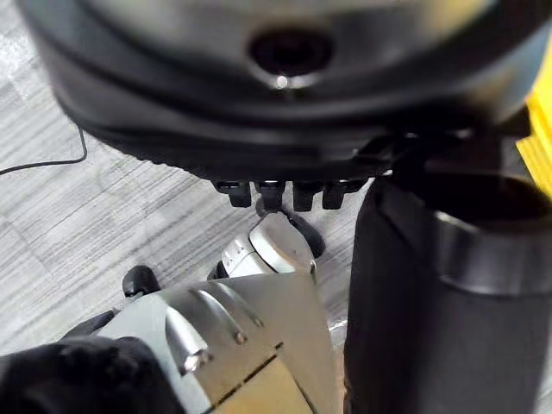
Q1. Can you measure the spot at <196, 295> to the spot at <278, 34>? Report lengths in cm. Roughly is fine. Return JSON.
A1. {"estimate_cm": 10}

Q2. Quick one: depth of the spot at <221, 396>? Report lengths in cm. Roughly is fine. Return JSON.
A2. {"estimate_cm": 9}

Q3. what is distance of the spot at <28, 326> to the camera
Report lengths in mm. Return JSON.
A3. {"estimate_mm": 665}

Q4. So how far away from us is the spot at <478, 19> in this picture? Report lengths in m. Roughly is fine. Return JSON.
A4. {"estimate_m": 0.04}

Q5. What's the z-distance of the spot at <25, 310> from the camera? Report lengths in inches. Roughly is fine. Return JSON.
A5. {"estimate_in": 26}

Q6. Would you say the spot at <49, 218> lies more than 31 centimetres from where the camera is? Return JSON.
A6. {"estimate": true}

